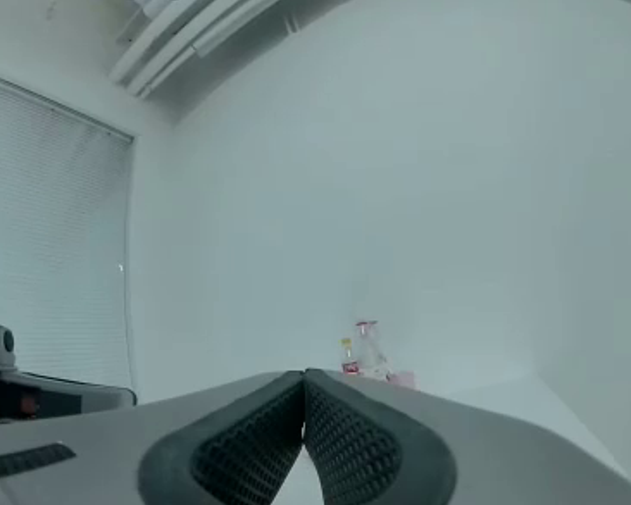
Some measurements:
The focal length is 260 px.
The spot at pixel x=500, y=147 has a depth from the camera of 0.729 m.
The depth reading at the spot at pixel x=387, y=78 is 0.950 m.
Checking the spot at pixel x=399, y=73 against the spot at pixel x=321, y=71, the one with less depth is the spot at pixel x=399, y=73.
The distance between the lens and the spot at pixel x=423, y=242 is 0.817 m.
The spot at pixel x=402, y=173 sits 0.878 m from the camera.
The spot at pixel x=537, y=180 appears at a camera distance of 0.668 m.
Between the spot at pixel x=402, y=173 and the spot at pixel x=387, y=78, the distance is 0.456 m.
